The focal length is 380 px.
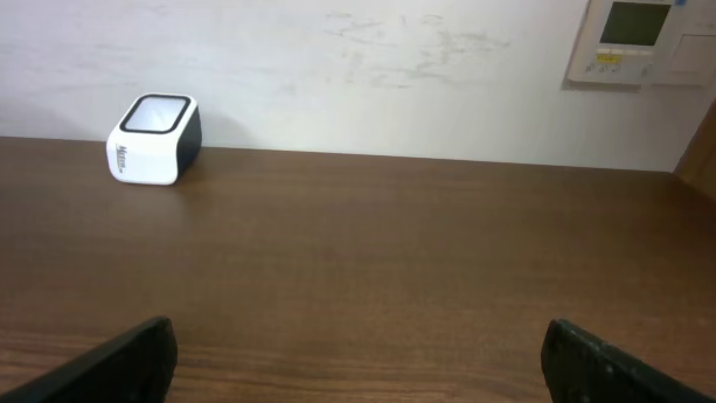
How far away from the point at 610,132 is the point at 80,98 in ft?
2.799

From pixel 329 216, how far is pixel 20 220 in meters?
0.342

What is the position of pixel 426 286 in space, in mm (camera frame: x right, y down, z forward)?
(66, 82, 363)

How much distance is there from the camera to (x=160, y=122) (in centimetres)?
50.1

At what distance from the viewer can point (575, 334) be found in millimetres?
83

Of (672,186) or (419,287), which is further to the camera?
(672,186)

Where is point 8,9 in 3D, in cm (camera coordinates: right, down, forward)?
(-48.4, -26.6, 52.0)

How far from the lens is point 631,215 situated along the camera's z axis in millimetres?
516

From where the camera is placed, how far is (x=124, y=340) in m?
0.077

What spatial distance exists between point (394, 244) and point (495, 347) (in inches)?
5.94

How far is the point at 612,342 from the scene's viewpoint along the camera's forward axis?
0.319m

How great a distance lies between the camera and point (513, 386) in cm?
27.7

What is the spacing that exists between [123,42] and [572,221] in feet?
2.207

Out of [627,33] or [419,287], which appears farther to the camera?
[627,33]

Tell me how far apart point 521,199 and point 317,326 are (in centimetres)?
36.2

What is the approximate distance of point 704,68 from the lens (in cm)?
56.8

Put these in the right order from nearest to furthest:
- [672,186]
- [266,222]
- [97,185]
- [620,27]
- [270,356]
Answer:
[270,356] < [266,222] < [97,185] < [620,27] < [672,186]

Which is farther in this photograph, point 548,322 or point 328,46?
point 328,46

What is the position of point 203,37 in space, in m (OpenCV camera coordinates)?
(-0.222, -0.236, 0.541)

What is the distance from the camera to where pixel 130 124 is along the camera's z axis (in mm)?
494

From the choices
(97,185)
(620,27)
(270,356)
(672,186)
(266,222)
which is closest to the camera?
(270,356)

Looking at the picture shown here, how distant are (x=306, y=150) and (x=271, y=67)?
0.141 m

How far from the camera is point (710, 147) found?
23.53 inches
